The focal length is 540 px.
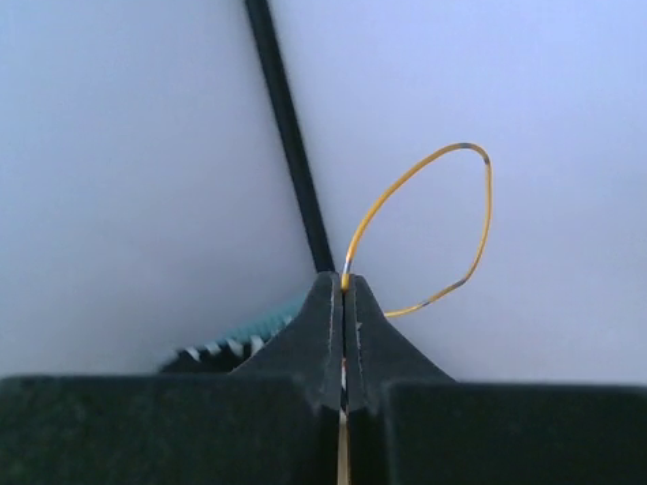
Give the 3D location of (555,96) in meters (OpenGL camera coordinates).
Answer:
(0.202, 0.128, -0.448)

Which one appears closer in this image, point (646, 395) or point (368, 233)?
point (646, 395)

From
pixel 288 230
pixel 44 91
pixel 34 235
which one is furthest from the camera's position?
pixel 288 230

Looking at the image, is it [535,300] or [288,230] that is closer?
[535,300]

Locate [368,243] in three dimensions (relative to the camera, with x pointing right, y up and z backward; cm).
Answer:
(7.3, -0.1, -85.5)

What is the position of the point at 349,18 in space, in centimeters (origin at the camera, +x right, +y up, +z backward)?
(3.1, 26.7, -62.5)

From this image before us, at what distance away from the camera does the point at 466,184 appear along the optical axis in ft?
1.974

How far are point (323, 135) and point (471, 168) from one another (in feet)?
0.966

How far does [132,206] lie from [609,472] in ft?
2.749

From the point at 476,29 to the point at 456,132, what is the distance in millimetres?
120

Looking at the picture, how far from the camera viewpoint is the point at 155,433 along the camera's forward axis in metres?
0.033

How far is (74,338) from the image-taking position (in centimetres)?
82.6

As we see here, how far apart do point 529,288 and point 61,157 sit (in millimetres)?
626

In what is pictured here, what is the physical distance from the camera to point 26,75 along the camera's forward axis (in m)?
0.689

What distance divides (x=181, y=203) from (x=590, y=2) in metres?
0.641

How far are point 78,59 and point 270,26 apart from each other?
270 millimetres

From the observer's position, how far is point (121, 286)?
2.761 feet

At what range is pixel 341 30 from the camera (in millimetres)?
648

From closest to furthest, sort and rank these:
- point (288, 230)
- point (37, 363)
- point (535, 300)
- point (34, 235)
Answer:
point (535, 300) < point (34, 235) < point (37, 363) < point (288, 230)

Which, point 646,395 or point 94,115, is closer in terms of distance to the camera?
point 646,395

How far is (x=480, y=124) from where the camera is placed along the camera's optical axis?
1.765ft

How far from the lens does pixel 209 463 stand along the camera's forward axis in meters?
0.032

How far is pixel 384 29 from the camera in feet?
1.913
